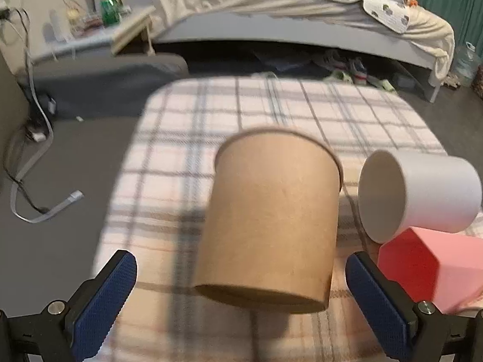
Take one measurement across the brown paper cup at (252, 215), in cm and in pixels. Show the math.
True size: about 6.9 cm
Edges: (208, 209), (336, 227)
Apparent size = sqrt((336 - 208)^2 + (227 - 209)^2) = 129 px
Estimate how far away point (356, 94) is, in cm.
34.2
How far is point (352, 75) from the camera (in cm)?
142.0
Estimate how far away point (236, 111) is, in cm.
29.8
